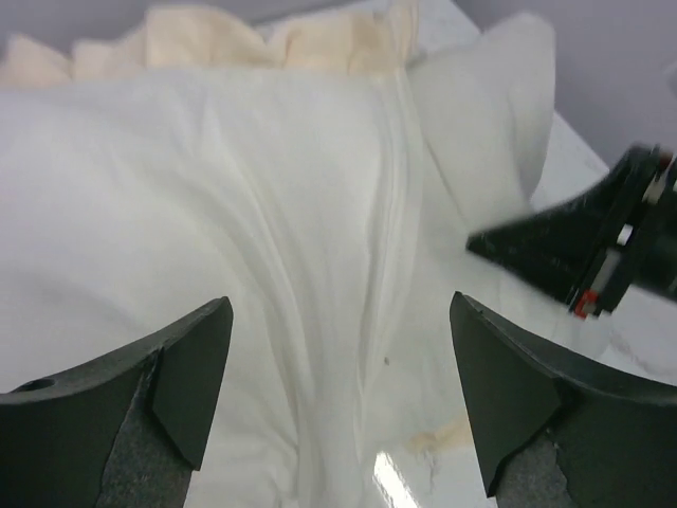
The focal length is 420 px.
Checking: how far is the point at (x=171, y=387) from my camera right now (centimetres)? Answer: 9.7cm
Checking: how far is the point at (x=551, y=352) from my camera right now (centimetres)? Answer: 9.3cm
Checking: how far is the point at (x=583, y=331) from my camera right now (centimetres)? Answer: 47.1cm
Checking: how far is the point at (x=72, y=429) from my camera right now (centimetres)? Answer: 6.2cm
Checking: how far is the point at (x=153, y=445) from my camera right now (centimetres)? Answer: 8.9cm
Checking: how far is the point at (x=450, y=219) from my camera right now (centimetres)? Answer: 30.9cm
